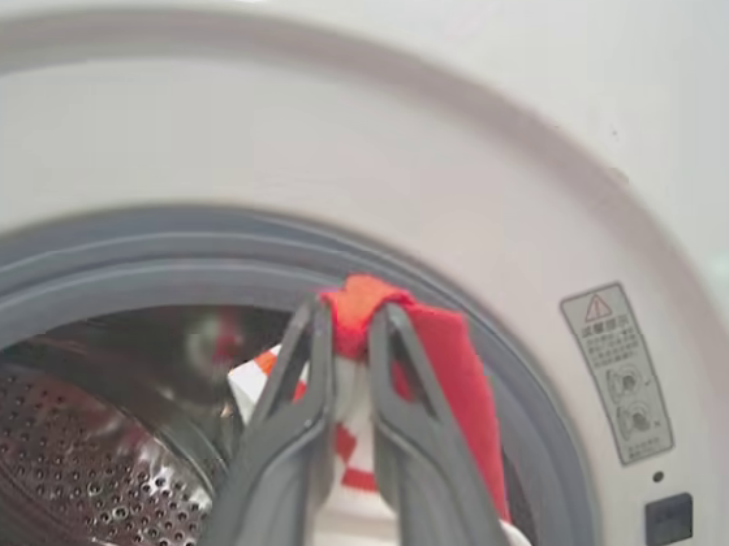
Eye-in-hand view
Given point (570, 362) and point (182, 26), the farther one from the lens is point (570, 362).
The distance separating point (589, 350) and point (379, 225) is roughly 9.6 cm.
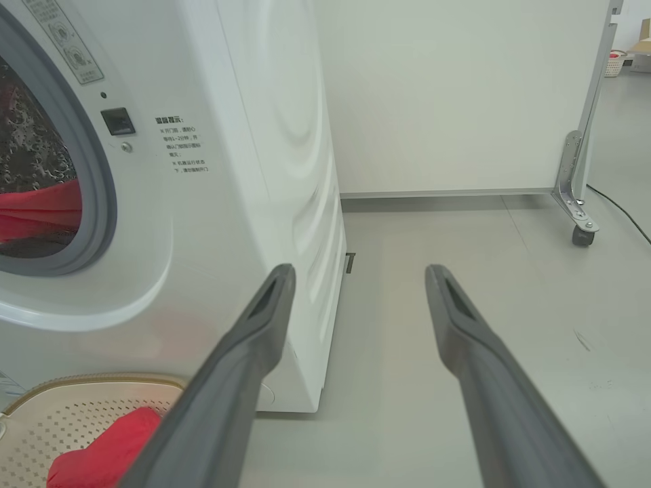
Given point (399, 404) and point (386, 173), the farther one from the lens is point (386, 173).
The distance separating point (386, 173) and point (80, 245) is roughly 75.1 cm.
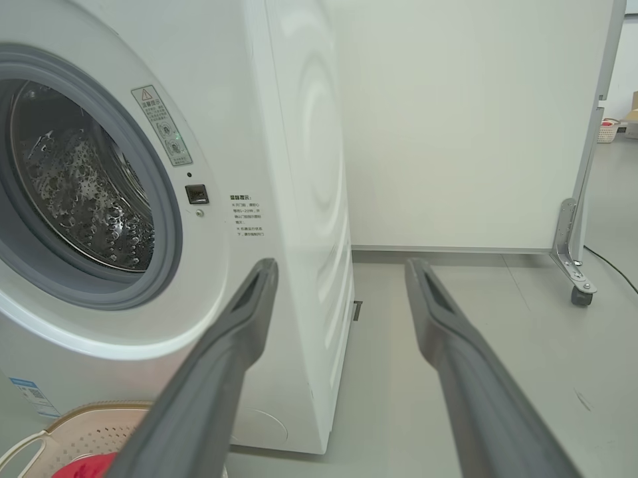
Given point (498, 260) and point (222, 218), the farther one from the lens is point (498, 260).
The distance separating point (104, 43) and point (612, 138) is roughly 365.8 cm.
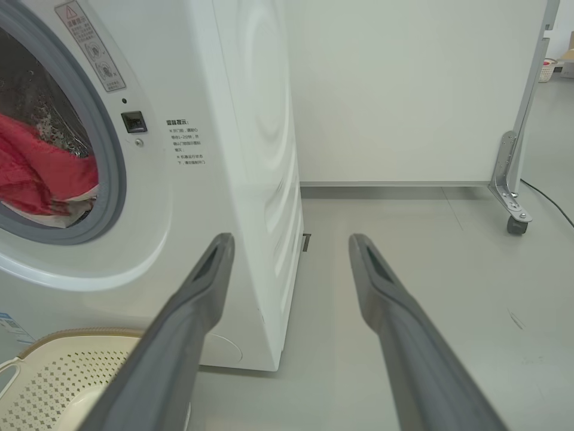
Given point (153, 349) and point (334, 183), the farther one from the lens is point (334, 183).
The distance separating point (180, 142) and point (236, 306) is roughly 24.2 cm.
